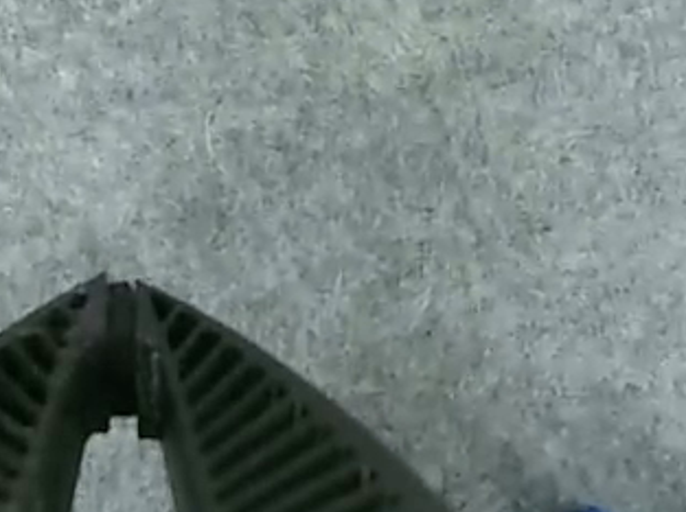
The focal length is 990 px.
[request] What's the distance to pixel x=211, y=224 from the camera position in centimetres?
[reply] 17.9 centimeters
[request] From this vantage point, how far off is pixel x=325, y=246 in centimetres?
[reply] 18.6 centimeters
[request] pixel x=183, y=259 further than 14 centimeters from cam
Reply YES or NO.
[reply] YES
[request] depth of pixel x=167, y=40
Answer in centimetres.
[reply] 17.8 centimeters
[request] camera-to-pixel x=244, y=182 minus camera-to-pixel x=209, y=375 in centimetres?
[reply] 6.9 centimeters
